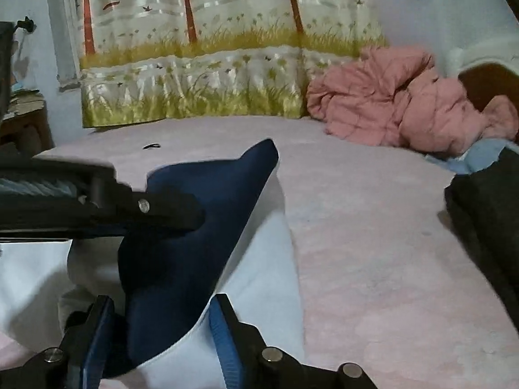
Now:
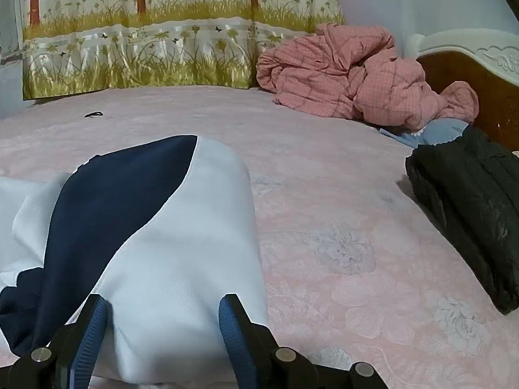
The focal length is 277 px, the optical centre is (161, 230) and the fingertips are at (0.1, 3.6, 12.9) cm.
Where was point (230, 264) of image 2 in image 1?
[265, 293]
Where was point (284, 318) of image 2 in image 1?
[308, 348]
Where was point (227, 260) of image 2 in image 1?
[262, 289]
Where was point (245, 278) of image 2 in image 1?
[279, 309]
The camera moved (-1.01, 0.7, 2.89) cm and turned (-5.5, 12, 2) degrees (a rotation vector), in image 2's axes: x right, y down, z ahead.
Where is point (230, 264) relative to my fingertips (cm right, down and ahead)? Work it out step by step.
Match in image 1: (265, 293)
Lens distortion: too large to triangulate
Depth by eye: about 13.7 cm
Right of the camera = (x - centre x) * depth / focal length = (230 - 161) * 13.7 / 277 = 3.4 cm
Down from the camera = (y - centre y) * depth / focal length = (264 - 230) * 13.7 / 277 = 1.7 cm
From the fingertips = (right, down, depth) - fingertips = (3.4, 1.7, 13.7) - (0.1, 3.6, 12.9) = (3.3, -1.9, 0.8) cm
Between the fingers? maybe
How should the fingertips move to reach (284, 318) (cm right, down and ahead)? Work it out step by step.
Match in image 1: (308, 348)
Lens distortion: too large to triangulate
Depth by eye: about 16.1 cm
Right of the camera: about 8.0 cm
Down from the camera: about 5.7 cm
From the fingertips = (right, down, depth) - fingertips = (8.0, 5.7, 16.1) - (0.1, 3.6, 12.9) = (7.9, 2.1, 3.2) cm
Between the fingers? no
